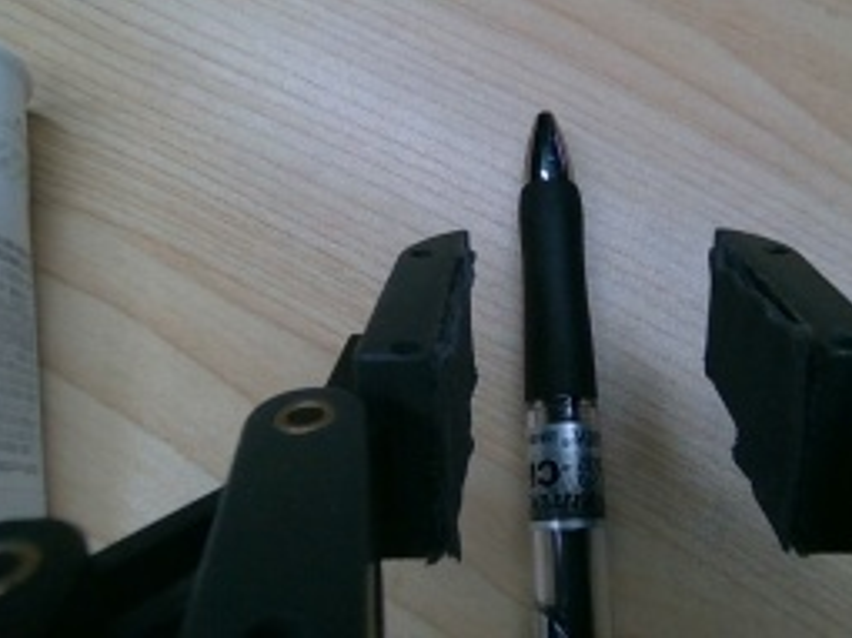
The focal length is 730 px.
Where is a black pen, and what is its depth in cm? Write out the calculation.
Location: (562, 425)
Edge pixels: (527, 378), (593, 374)
Span in pixels = √((593 − 527)² + (378 − 374)²) = 66 px
Real span ≈ 1.1 cm
Distance from the camera = focal length × real span / span in pixels = 730 × 1.1 / 66 = 12.2 cm
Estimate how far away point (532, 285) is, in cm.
12.5
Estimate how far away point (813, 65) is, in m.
0.151
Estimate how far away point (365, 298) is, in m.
0.130
